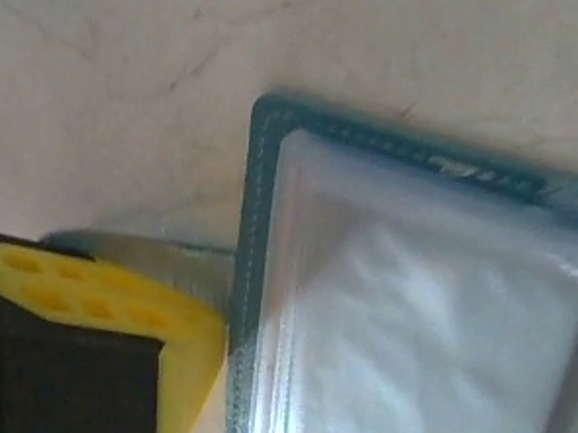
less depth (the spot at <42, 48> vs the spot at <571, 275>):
the spot at <571, 275>
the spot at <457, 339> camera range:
143 mm
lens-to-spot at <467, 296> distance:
139 mm
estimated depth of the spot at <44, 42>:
198 mm
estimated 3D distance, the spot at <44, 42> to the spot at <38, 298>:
78 mm
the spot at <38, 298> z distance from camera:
153 mm
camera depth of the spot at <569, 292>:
128 mm
